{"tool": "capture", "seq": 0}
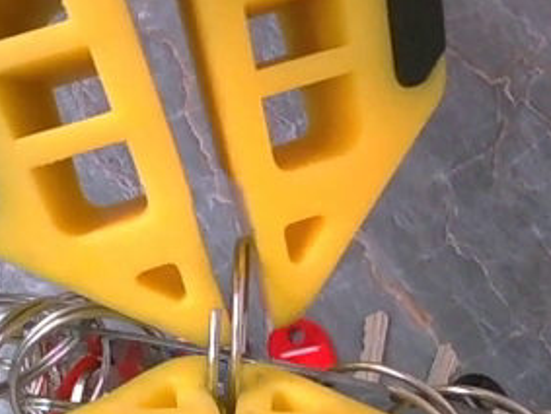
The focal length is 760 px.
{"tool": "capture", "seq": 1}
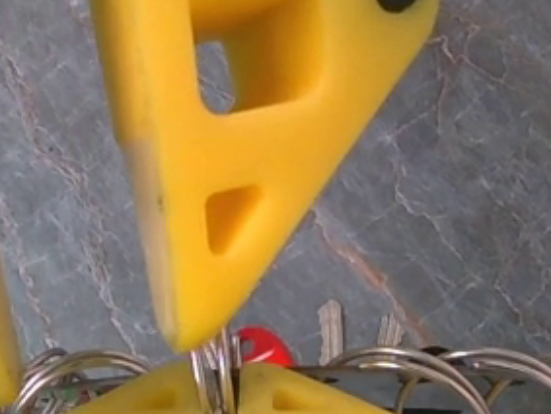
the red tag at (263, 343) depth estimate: 25.8 cm
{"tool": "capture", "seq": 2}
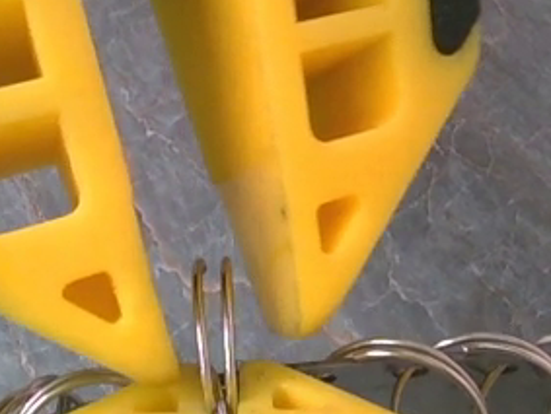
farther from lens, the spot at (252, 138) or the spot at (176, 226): The spot at (176, 226)
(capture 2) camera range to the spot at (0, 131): 6.9 cm
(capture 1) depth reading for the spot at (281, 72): 7.0 cm
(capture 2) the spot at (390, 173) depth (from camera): 8.5 cm
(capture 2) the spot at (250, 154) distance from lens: 8.9 cm
